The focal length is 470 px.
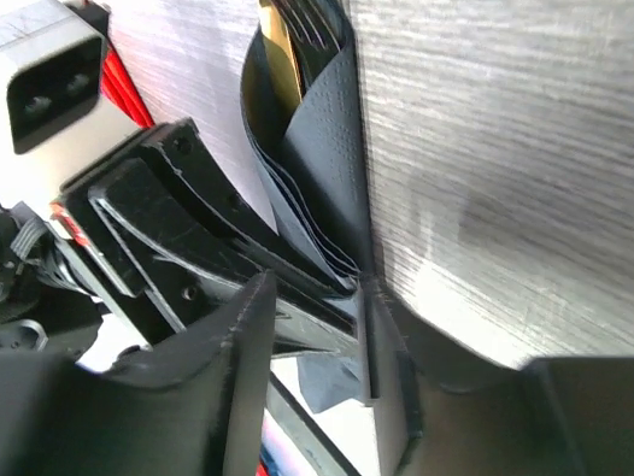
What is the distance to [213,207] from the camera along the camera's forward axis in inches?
7.75

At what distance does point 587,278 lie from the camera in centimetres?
10.4

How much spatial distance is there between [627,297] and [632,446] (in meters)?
0.081

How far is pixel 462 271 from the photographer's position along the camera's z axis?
0.140 metres

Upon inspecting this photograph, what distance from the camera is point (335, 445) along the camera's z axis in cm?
40.8

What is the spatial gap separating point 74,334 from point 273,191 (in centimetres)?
17.2

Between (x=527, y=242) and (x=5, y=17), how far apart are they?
169 mm

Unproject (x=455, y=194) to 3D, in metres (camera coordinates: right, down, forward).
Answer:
(0.037, -0.012, 0.126)

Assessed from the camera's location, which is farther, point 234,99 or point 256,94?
point 234,99

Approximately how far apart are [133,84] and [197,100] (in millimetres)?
131

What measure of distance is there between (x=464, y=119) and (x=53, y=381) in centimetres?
9.9

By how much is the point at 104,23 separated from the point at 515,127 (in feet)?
0.493

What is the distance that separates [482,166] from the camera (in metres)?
0.113

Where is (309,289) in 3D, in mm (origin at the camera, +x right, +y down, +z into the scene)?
(-3, 21, 193)

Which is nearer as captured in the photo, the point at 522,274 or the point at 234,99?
the point at 522,274

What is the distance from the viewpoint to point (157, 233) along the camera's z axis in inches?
7.09

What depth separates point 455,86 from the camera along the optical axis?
10.7 centimetres

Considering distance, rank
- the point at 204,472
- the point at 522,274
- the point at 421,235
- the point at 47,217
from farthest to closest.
the point at 47,217 > the point at 421,235 > the point at 522,274 > the point at 204,472

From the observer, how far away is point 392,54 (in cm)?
11.9

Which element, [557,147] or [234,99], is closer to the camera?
[557,147]

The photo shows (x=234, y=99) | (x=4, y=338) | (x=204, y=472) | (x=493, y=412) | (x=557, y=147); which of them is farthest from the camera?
(x=4, y=338)

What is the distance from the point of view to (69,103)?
177mm

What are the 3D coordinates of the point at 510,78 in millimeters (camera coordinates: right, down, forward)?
(40, -33, 94)
